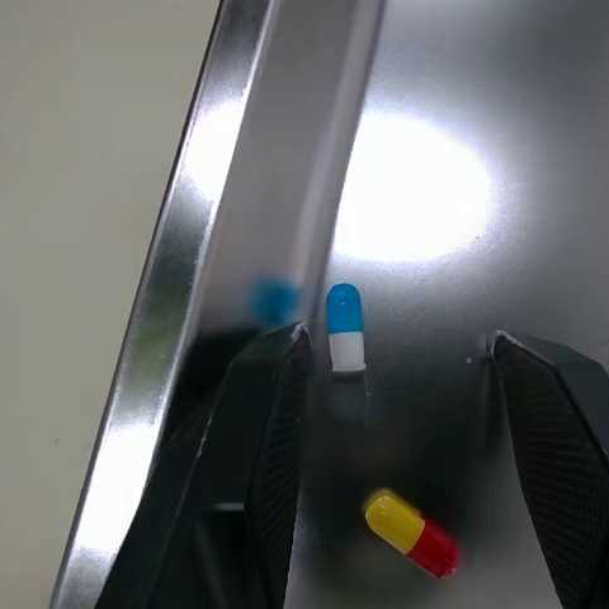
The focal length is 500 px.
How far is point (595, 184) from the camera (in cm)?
11.5
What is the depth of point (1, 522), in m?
0.102
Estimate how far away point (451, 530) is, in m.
0.102
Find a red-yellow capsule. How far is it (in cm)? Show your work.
Position in the image: (410, 532)
Opposite edges: (368, 500), (456, 566)
Size in the image = √((456 - 368)² + (566 - 500)²) = 110 px
Physical size ≈ 2.2 cm
Distance from the camera = focal length × physical size / size in the image = 500 × 2.2 / 110 = 10.0 cm
